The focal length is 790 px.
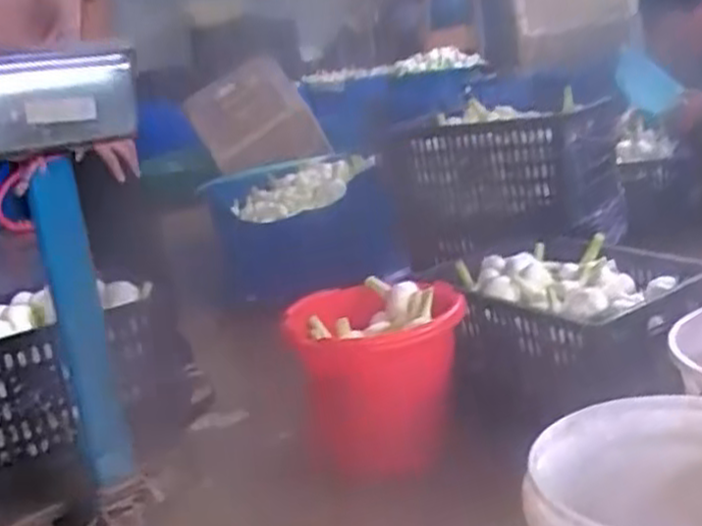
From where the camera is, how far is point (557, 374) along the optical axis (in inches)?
45.77

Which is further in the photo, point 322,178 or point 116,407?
point 322,178

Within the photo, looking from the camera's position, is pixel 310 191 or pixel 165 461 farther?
pixel 310 191

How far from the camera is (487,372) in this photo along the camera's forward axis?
1.238 metres

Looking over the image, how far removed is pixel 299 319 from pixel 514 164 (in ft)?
1.607

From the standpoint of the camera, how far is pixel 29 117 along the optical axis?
0.914m

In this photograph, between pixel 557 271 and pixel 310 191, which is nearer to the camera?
pixel 557 271

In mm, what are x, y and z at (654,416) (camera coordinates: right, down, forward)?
(293, 148, 750)

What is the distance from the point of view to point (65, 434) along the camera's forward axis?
1.161 m

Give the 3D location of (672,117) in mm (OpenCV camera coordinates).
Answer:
(800, -363, 1934)

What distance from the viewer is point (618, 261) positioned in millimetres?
1276

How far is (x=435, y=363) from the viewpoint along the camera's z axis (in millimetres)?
1254

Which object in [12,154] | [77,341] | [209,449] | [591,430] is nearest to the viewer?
[591,430]

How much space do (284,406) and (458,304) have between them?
1.447ft

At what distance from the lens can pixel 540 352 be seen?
3.843 feet

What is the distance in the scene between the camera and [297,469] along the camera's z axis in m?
1.277

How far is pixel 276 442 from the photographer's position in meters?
1.333

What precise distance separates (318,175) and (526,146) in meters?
0.687

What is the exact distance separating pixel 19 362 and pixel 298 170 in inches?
38.87

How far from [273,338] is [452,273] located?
0.330m

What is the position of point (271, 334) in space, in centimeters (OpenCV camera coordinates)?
(-13.8, 12.3, 137.2)

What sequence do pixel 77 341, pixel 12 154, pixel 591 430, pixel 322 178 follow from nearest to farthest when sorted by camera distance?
1. pixel 591 430
2. pixel 12 154
3. pixel 77 341
4. pixel 322 178

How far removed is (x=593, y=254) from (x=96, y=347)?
0.799 meters
